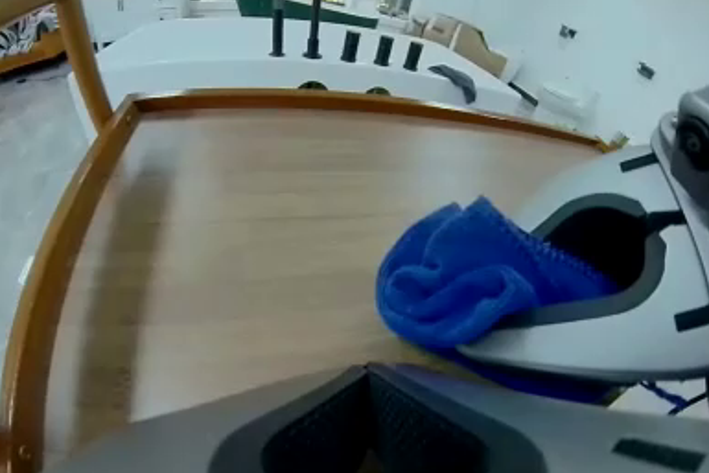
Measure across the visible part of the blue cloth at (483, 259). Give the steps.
True size ≈ 4.3 cm
Opposite edges: (466, 209), (503, 317)
Size in the image = √((503 − 466)² + (317 − 209)²) = 114 px
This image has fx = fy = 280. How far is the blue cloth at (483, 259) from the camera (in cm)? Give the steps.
Distance = focal length × true size ÷ size in the image = 280 × 4.3 ÷ 114 = 10.6 cm
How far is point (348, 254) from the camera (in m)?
0.16
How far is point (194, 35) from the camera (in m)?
0.75
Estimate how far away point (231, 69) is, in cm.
62.8
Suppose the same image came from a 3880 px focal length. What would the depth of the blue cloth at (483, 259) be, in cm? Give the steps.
Distance = focal length × true size ÷ size in the image = 3880 × 4.3 ÷ 114 = 146.4 cm
